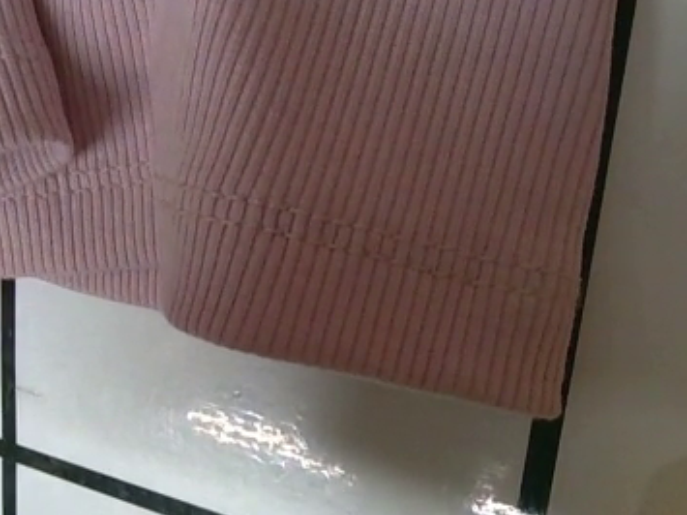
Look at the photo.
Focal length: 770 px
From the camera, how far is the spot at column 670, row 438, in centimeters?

about 9.8 centimeters

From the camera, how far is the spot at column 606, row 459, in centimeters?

about 10.2 centimeters

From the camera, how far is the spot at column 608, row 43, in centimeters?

about 9.6 centimeters

